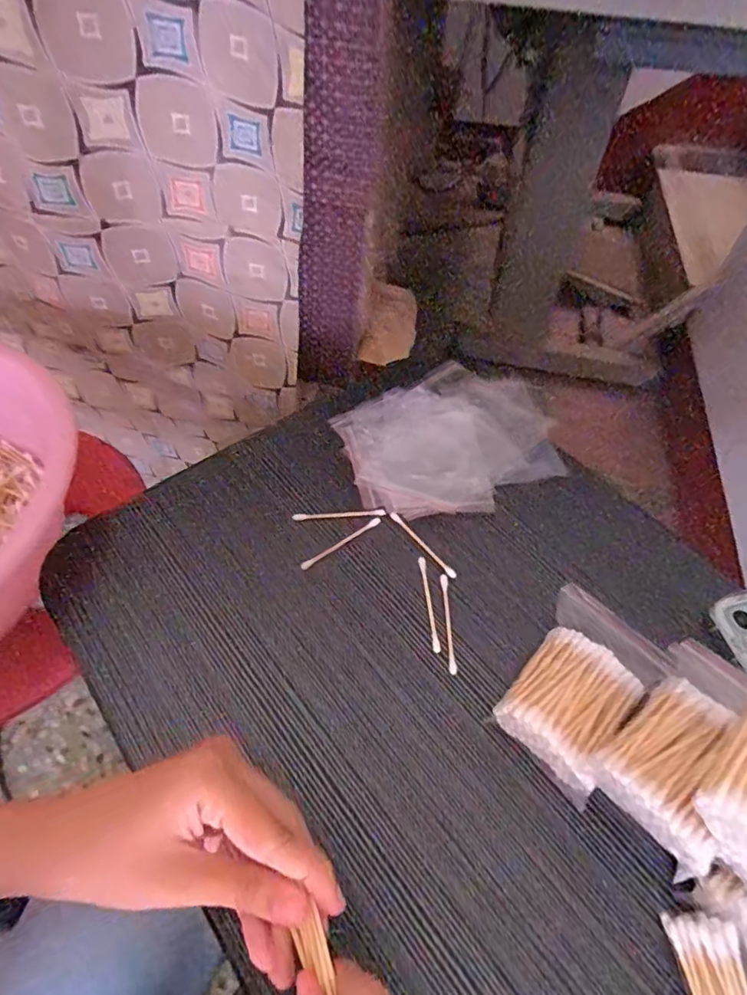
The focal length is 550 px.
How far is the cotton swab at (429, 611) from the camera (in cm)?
37.8
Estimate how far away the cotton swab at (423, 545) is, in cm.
41.1
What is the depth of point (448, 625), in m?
0.367
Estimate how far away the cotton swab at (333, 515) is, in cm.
42.1
